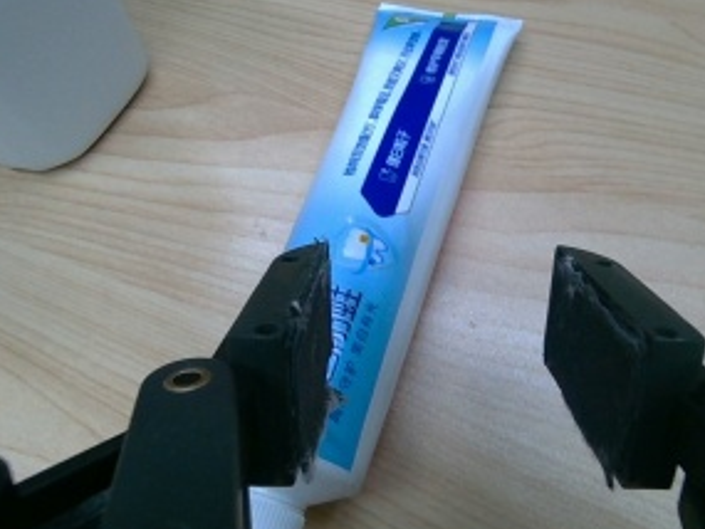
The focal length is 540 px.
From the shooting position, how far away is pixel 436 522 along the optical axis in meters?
0.14

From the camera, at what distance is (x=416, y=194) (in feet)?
0.49

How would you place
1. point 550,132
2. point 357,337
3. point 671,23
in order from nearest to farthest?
1. point 357,337
2. point 550,132
3. point 671,23

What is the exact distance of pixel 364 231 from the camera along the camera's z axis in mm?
141

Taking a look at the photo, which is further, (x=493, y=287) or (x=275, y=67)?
(x=275, y=67)

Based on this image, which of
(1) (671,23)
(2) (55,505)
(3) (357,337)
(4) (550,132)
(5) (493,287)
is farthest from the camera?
(1) (671,23)

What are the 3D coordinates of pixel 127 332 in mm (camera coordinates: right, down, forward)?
(-68, 21, 170)

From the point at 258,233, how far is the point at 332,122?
5.3 centimetres

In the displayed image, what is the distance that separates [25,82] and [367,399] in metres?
0.15

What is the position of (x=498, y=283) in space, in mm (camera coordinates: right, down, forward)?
(46, 6, 165)

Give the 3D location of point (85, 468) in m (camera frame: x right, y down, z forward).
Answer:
(-0.032, 0.024, 0.066)

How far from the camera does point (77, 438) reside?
0.15 metres

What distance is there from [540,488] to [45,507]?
115 mm

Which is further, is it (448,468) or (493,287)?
(493,287)

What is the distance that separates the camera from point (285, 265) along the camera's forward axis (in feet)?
0.31

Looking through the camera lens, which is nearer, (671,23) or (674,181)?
(674,181)

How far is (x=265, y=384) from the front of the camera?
7.2cm

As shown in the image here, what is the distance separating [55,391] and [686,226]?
20.1 centimetres

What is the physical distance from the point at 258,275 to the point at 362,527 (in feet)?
0.27

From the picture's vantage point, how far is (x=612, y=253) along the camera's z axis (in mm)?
165

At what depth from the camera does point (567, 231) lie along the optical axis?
6.72 inches

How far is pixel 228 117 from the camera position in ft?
0.68

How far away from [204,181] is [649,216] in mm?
153
